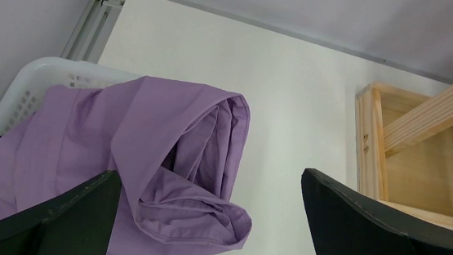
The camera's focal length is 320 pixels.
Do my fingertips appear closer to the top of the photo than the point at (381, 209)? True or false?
true
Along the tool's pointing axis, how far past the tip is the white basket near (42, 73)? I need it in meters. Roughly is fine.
0.24 meters
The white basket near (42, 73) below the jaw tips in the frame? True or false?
false
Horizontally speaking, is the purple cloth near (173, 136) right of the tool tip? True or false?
false
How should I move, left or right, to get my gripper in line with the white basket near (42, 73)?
left
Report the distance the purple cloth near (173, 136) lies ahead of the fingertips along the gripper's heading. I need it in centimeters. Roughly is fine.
9 centimeters
